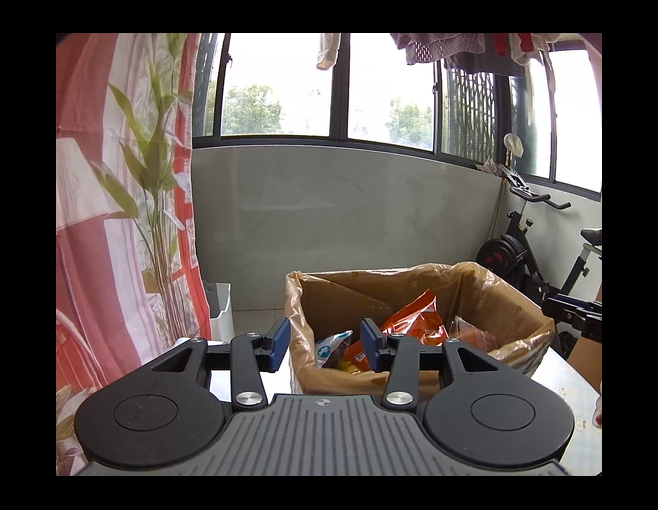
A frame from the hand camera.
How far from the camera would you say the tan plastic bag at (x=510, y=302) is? Approximately 28 cm.
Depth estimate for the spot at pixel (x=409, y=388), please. Approximately 6 cm.
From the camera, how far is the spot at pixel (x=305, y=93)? Approximately 127 cm.
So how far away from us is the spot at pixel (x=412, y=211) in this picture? Approximately 154 cm.
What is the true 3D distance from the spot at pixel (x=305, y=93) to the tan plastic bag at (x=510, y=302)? Approximately 151 cm.
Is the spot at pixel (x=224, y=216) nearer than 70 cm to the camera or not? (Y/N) N.
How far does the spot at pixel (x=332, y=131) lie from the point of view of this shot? Approximately 140 cm.
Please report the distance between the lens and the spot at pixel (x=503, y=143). Approximately 158 cm.
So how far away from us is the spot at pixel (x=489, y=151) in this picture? Approximately 171 cm.
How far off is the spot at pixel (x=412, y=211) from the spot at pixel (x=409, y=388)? Approximately 162 cm.
